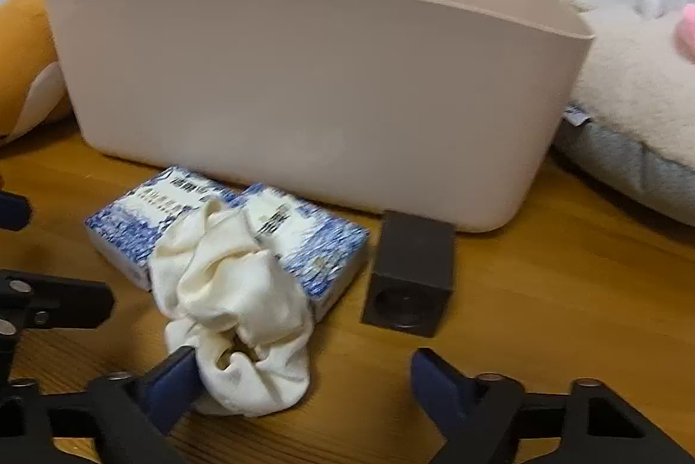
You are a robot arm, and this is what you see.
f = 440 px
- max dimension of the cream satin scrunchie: 8 cm
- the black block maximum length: 5 cm
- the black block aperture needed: 3 cm
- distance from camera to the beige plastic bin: 16 cm
